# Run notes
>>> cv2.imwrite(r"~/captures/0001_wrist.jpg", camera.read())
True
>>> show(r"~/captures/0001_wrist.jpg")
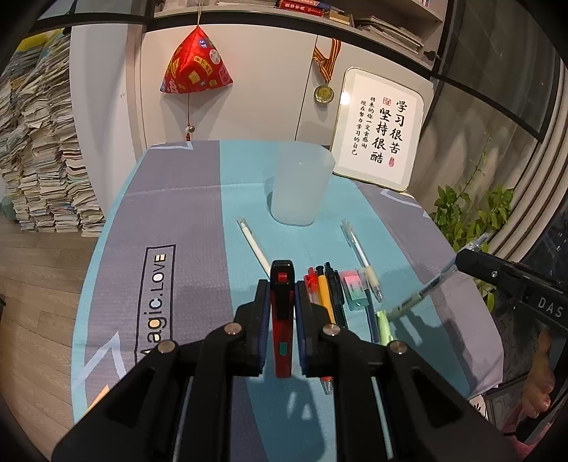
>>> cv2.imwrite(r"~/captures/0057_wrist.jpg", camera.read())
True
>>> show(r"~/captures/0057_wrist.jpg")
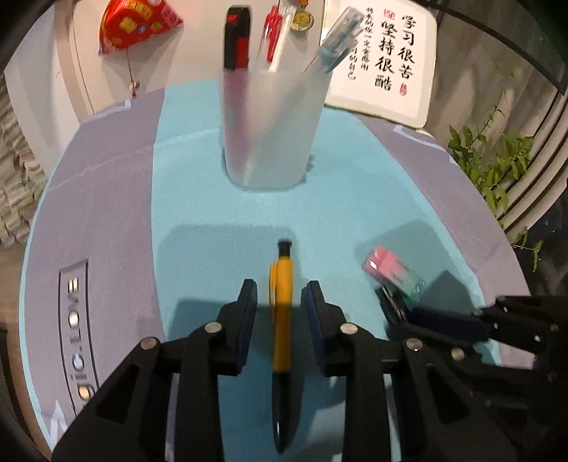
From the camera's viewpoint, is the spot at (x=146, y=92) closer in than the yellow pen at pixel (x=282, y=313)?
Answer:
No
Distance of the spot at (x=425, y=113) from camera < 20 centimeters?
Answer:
No
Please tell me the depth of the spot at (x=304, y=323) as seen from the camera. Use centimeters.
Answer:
Approx. 11.8 centimeters
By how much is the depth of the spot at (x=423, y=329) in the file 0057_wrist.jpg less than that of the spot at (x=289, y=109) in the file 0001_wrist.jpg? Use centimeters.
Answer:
51.8 centimeters
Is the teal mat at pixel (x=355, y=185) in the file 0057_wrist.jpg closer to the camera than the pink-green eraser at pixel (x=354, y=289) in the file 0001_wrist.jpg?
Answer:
Yes
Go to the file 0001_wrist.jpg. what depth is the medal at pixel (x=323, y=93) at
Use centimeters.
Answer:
Approx. 57.6 centimeters
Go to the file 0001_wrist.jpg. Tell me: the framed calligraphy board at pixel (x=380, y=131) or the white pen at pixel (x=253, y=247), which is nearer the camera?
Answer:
The white pen
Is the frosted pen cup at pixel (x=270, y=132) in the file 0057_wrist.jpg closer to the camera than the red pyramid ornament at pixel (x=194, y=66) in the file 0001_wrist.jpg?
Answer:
Yes
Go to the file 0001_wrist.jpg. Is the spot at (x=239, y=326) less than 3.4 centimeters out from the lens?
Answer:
No
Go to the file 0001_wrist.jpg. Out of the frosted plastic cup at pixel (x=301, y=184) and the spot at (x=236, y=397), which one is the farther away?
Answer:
The frosted plastic cup at pixel (x=301, y=184)
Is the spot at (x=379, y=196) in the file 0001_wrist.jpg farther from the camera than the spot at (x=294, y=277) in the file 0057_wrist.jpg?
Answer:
Yes
